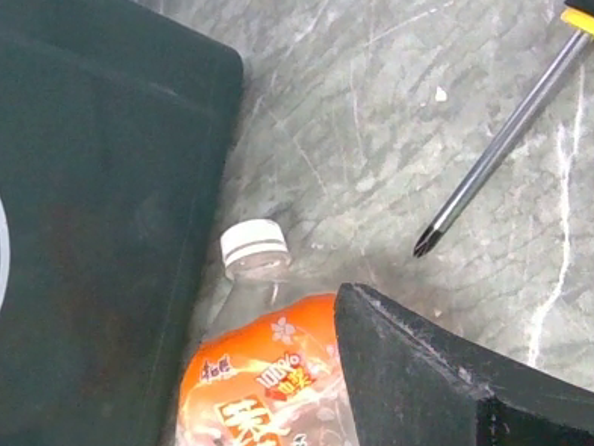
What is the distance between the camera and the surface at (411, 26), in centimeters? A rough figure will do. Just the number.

29

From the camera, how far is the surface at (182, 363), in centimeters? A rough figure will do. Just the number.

36

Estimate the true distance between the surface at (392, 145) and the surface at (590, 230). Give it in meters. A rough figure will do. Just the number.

0.08

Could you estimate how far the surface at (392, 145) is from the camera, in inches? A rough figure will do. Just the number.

12

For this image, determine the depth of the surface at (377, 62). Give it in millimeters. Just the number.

304

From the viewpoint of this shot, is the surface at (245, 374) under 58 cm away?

yes

